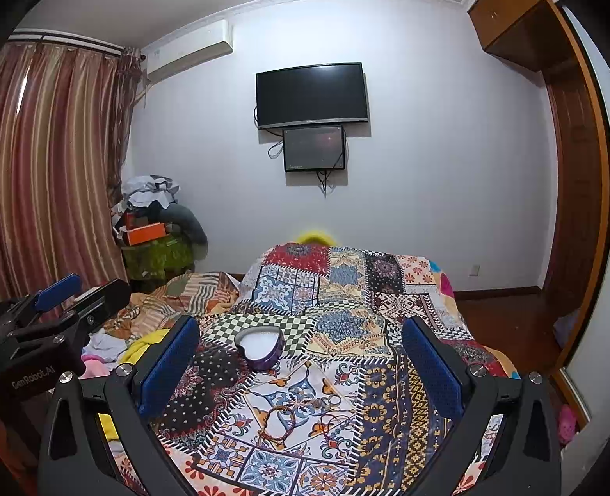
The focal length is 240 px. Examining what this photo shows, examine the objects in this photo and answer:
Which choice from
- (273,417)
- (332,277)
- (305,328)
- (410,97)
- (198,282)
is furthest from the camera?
(410,97)

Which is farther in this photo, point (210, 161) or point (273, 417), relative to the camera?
point (210, 161)

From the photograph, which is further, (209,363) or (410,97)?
(410,97)

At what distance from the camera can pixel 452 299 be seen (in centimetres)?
78.1

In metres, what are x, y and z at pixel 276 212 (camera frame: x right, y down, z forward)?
(-0.201, -0.250, 1.671)

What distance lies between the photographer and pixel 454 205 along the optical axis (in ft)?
4.696

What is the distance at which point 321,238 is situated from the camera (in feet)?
5.491

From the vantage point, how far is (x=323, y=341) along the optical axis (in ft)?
1.517

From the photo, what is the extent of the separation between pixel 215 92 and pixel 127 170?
109.5cm

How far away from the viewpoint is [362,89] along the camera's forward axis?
1.273 meters

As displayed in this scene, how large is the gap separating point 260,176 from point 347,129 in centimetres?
67.8

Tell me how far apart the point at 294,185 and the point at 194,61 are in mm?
1403

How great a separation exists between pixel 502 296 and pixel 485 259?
44.9cm

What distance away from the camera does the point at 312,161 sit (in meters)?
1.457

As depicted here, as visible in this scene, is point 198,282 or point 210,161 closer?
point 198,282

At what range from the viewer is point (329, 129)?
4.527ft

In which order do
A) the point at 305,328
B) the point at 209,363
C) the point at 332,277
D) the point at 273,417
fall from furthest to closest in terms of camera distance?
the point at 332,277
the point at 305,328
the point at 209,363
the point at 273,417

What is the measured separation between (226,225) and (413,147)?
1447 millimetres

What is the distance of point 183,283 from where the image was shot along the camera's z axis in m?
1.167

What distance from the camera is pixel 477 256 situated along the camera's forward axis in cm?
150.1

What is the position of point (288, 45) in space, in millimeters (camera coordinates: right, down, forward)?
(-108, -1472, 1288)

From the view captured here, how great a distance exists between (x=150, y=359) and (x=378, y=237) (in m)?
1.637

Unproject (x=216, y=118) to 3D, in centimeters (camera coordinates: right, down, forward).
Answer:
(-66.0, -97.2, 153.9)
